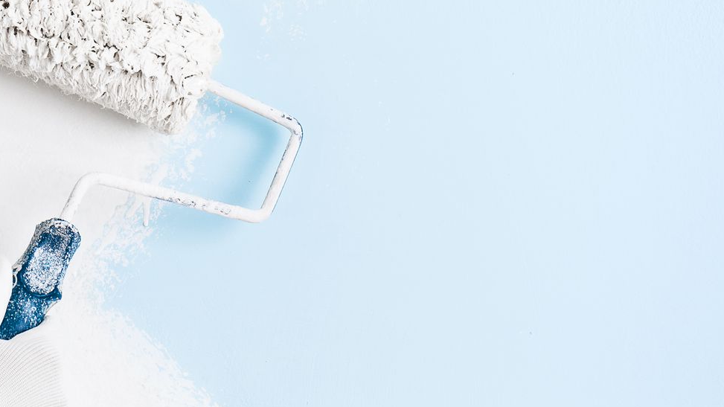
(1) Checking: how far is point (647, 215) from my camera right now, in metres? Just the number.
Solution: 0.778
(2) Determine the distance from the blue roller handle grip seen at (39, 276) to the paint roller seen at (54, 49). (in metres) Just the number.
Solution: 0.145
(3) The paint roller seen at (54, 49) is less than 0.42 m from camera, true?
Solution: no
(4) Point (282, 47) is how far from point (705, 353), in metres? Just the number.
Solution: 0.365
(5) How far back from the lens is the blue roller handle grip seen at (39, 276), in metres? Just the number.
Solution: 0.712
